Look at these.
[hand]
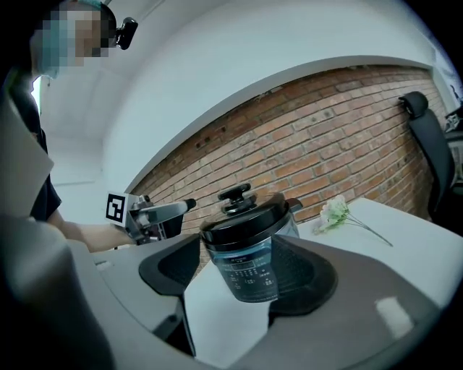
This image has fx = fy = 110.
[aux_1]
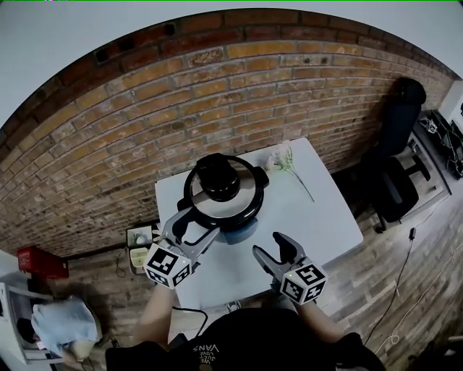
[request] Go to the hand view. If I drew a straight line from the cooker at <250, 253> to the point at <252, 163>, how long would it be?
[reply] 44.7 centimeters.
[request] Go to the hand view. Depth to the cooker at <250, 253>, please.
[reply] 16.2 centimeters.
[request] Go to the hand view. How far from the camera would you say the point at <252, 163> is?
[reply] 54.6 centimeters.
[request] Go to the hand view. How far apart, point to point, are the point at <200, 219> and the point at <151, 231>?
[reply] 54.2 centimeters.
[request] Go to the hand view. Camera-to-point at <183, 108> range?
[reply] 50.7 centimeters.
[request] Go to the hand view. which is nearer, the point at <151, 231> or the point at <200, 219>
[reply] The point at <151, 231>.
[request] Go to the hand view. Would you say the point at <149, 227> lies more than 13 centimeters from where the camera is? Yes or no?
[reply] Yes.
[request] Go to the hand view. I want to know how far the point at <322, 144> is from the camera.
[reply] 41.5 centimeters.
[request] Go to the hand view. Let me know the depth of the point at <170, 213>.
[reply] 18.0 centimeters.
